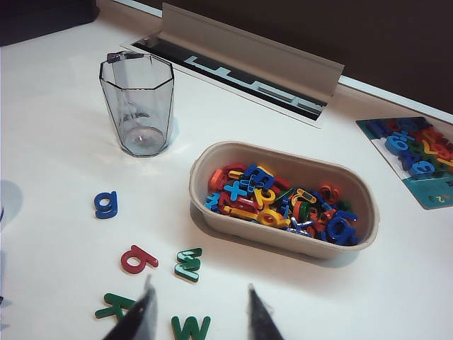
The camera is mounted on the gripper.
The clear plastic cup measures 7 centimeters across.
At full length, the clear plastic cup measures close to 12 centimeters.
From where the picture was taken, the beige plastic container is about 37 centimeters away.
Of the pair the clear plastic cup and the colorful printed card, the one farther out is the colorful printed card.
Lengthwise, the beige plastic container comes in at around 19 centimeters.
